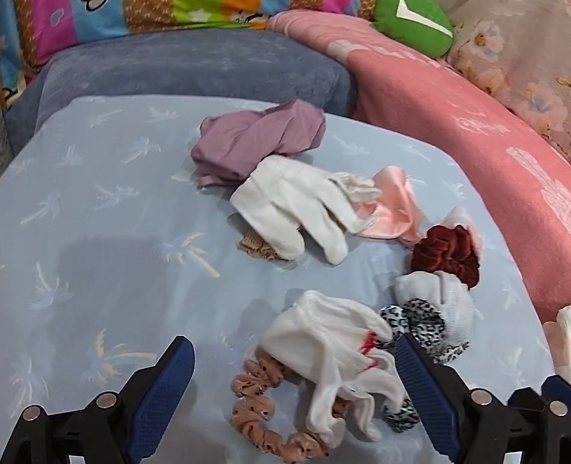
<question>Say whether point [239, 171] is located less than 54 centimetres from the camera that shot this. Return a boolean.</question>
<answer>true</answer>
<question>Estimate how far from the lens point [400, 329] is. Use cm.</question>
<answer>18.4 centimetres</answer>
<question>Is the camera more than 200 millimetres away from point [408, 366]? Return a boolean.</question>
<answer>false</answer>
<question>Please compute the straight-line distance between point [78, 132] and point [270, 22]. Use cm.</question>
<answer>79.3 centimetres</answer>
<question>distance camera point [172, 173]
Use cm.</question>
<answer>27.9 centimetres</answer>
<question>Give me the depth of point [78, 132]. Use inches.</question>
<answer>12.1 inches</answer>
